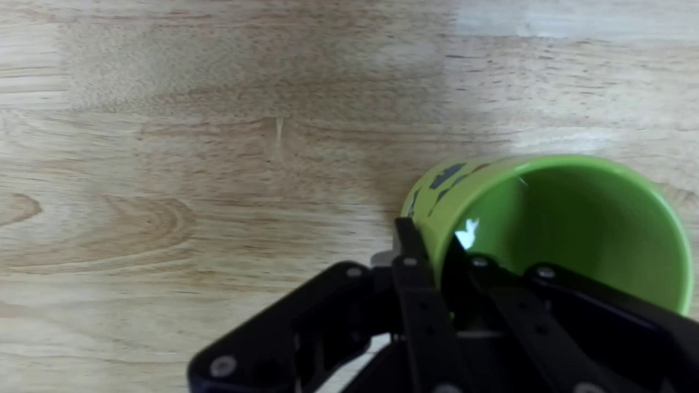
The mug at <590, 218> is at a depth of 18 cm.
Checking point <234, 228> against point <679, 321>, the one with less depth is point <679, 321>.
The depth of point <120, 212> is 25 cm.
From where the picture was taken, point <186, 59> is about 24 cm away.
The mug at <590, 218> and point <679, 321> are 8 cm apart.
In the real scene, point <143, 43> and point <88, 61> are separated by 4 cm, point to point.
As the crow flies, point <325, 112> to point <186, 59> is 9 cm.
